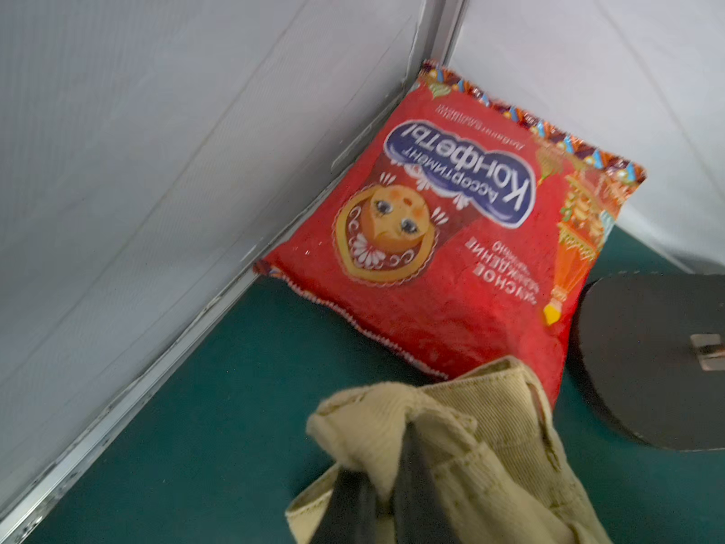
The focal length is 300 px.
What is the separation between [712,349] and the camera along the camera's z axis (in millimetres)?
205

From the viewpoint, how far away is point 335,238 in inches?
8.12

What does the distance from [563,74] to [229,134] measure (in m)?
0.254

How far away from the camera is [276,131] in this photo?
0.199 meters

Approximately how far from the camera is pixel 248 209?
223mm

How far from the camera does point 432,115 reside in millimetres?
242

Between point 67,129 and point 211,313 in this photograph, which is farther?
point 211,313

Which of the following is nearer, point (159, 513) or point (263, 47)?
point (263, 47)

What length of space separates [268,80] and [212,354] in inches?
6.39

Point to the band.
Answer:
[482,424]

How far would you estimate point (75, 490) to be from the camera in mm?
183

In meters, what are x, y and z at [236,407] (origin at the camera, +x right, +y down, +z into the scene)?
(-0.078, 0.080, 0.201)

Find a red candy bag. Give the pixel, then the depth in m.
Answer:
(430, 236), 0.201 m

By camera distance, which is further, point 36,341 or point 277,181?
point 277,181

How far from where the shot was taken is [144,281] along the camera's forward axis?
0.609 feet

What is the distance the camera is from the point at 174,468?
18.8cm

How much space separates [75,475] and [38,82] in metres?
0.191

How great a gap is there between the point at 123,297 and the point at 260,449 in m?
0.113

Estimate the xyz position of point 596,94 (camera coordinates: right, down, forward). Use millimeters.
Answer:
(186, -132, 224)
